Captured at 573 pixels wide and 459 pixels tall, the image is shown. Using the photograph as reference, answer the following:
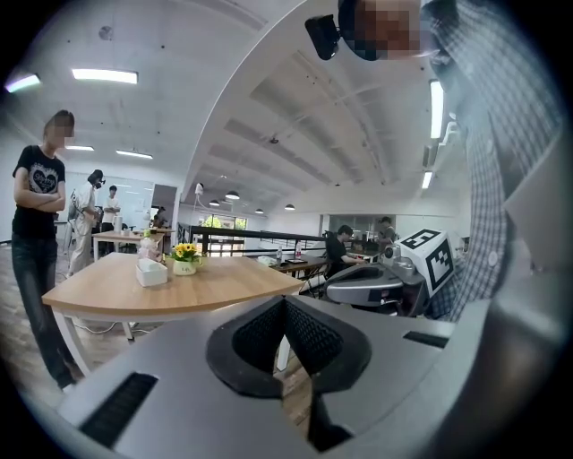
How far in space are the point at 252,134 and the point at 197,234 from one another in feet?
11.397

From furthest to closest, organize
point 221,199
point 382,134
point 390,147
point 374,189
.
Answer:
1. point 221,199
2. point 374,189
3. point 390,147
4. point 382,134

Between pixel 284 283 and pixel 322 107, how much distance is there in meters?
3.156

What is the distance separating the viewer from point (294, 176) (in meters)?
5.477

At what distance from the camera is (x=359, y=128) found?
228.0 cm

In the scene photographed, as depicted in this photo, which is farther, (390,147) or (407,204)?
(407,204)

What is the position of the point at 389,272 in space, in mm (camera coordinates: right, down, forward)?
(152, 63, 164)

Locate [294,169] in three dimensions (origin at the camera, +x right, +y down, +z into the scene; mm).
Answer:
(329, -2322, 4991)

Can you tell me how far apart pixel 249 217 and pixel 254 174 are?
6.488 ft

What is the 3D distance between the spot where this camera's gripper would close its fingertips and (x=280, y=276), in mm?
792

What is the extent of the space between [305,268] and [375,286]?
1.146m

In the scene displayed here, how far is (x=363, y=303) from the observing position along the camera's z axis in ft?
0.496

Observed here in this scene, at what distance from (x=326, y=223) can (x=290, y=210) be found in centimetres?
182.4

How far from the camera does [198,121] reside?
2543 mm

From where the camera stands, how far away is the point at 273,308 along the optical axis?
0.288ft

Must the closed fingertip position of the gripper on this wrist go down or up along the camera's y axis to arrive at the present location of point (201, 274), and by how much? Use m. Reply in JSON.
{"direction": "down", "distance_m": 0.203}

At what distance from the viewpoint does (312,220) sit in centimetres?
617.5

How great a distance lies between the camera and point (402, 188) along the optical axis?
13.713ft

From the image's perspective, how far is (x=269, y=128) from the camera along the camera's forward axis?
303.6cm

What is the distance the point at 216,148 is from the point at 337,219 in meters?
5.460

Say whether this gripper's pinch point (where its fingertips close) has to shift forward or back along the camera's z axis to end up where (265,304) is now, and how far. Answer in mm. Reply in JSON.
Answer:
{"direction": "back", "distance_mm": 21}

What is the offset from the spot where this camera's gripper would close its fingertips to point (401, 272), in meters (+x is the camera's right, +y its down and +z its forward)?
(0.151, 0.006, 0.038)

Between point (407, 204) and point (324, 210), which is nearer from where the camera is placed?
point (407, 204)

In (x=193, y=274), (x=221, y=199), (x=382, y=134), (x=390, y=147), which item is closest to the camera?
(x=193, y=274)

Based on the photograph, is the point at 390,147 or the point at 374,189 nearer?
the point at 390,147

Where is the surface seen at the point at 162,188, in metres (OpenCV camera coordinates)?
(-4.405, -1.466, 3.741)

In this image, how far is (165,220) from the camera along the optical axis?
3.879 m
